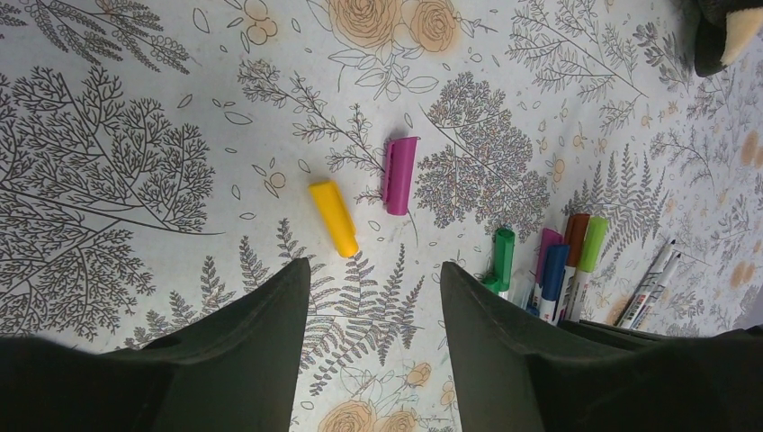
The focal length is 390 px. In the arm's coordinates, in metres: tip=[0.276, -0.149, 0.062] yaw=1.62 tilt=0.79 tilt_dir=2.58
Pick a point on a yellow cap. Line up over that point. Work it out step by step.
Yellow cap: pixel (335, 218)
Spot straight below the gripper: (326, 235)
Gap right in the picture ≈ 0.003 m
Gap up in the picture ≈ 0.009 m
Picture right, in the arm's axes = (cos(yaw), sin(yaw)) = (cos(1.62), sin(1.62)) = (-0.049, 0.999)
Picture up, in the arm's axes = (-sin(yaw), cos(yaw)) = (-0.999, -0.049)
Move = gap right · picture right + gap up · picture up = 0.003 · (-0.049, 0.999) + 0.009 · (-0.999, -0.049) = (-0.009, 0.003) m
Target = tip + move = (0.276, -0.149) + (-0.009, 0.003) = (0.267, -0.146) m
Length of the move = √((-0.009)² + 0.003²) = 0.009 m
Already lined up (within 0.02 m)? 0.009 < 0.02, so yes
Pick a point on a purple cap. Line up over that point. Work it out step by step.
Purple cap: pixel (399, 175)
Spot straight below the gripper: (326, 235)
Gap right in the picture ≈ 0.039 m
Gap up in the picture ≈ 0.028 m
Picture right, in the arm's axes = (cos(yaw), sin(yaw)) = (cos(1.62), sin(1.62)) = (-0.049, 0.999)
Picture up, in the arm's axes = (-sin(yaw), cos(yaw)) = (-0.999, -0.049)
Move = gap right · picture right + gap up · picture up = 0.039 · (-0.049, 0.999) + 0.028 · (-0.999, -0.049) = (-0.030, 0.038) m
Target = tip + move = (0.276, -0.149) + (-0.030, 0.038) = (0.246, -0.111) m
Length of the move = √((-0.030)² + 0.038²) = 0.048 m
Already lined up (within 0.02 m)? 0.048 ≥ 0.02, so no
